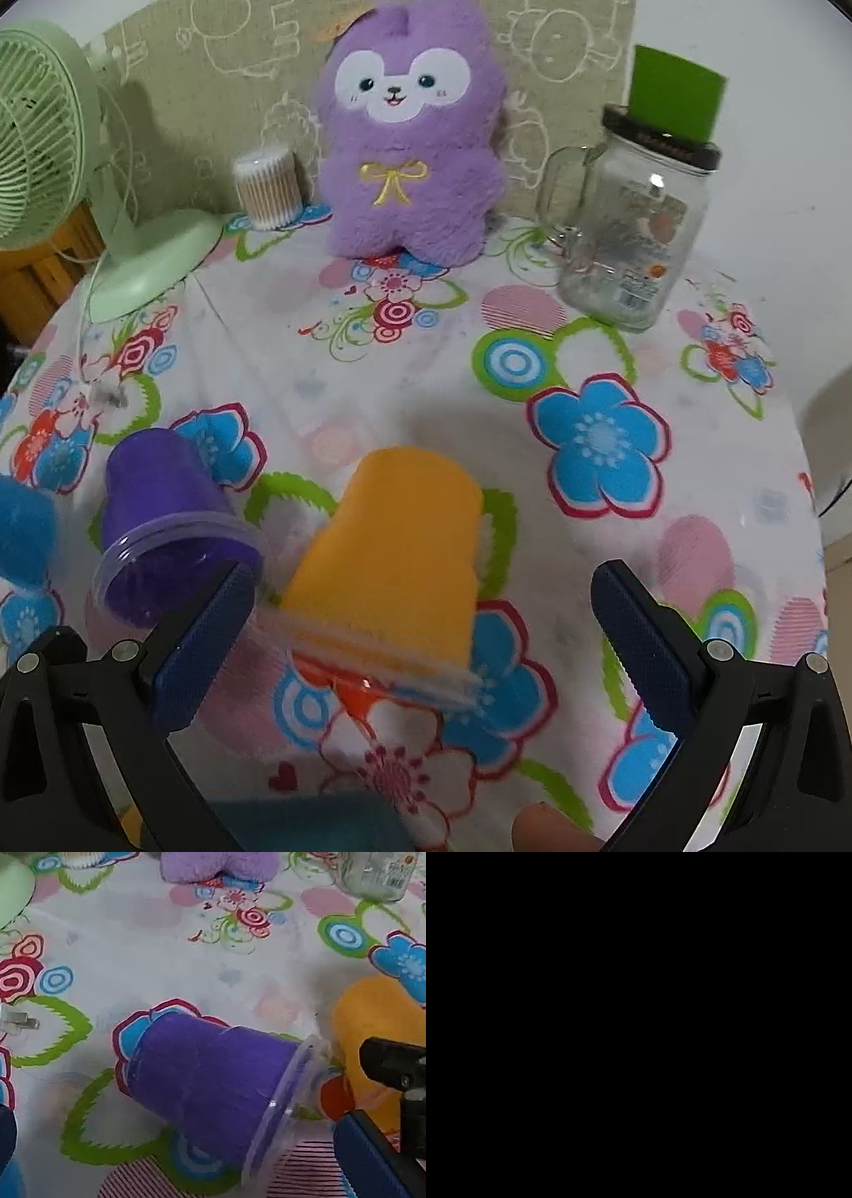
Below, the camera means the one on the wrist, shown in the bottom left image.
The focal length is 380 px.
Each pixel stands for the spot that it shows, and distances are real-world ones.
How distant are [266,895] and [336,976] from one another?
0.11 metres

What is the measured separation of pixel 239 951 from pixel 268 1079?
0.549ft

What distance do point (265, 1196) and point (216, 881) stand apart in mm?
289

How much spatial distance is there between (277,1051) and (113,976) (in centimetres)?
15.5

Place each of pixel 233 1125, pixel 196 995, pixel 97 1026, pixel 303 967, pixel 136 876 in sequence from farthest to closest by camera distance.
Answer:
pixel 136 876, pixel 303 967, pixel 196 995, pixel 97 1026, pixel 233 1125

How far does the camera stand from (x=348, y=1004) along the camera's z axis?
0.22 meters

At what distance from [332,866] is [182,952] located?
227 mm

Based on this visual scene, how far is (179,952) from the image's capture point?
289 mm

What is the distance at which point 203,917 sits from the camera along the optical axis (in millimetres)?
318

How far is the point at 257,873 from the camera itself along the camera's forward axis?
348 mm

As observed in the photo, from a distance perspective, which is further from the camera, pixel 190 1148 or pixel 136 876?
pixel 136 876

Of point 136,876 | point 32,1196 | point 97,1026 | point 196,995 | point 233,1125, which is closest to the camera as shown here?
point 233,1125

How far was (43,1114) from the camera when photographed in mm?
199

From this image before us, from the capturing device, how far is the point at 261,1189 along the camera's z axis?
0.18m

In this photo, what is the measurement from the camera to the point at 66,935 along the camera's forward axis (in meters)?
0.29

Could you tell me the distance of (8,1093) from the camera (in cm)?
20.4

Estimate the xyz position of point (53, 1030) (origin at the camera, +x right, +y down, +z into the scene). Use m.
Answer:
(-0.104, 0.005, 0.236)

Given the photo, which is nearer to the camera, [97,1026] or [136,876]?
[97,1026]

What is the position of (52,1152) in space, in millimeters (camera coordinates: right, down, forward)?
(-85, 71, 186)

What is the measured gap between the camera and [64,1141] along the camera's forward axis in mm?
191

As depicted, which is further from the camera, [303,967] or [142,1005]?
[303,967]

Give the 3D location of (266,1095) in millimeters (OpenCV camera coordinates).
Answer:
(21, 27, 142)

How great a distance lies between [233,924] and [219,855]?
6.9 centimetres
